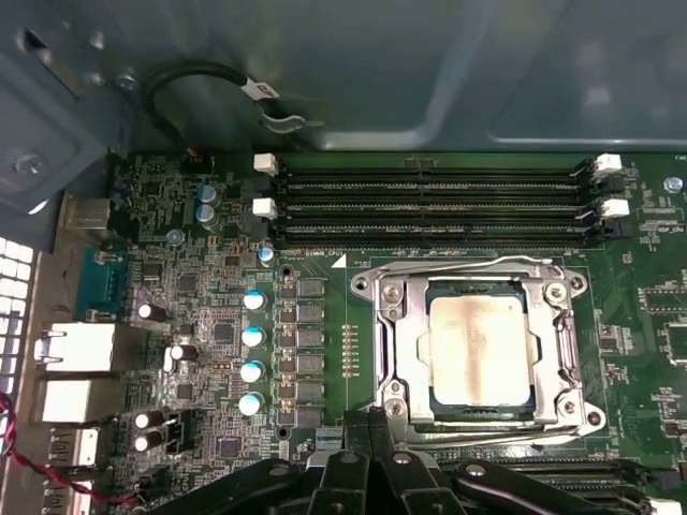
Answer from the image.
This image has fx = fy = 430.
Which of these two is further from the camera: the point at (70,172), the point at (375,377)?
The point at (375,377)
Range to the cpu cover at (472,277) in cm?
Roughly 18.0 cm
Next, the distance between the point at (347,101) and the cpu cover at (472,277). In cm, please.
Roughly 8.9 cm
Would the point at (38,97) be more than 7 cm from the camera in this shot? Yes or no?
Yes
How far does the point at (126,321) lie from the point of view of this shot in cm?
Roughly 17.9 cm
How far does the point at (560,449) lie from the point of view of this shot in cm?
Roughly 16.8 cm
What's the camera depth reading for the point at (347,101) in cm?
Roughly 16.9 cm
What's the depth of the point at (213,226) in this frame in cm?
Roughly 18.8 cm
